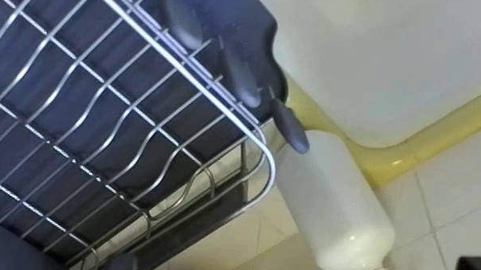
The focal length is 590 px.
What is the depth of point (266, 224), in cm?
67.8
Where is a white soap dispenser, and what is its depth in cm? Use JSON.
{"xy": [339, 215], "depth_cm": 51.0}
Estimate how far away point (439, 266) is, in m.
0.512
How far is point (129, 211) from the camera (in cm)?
61.4
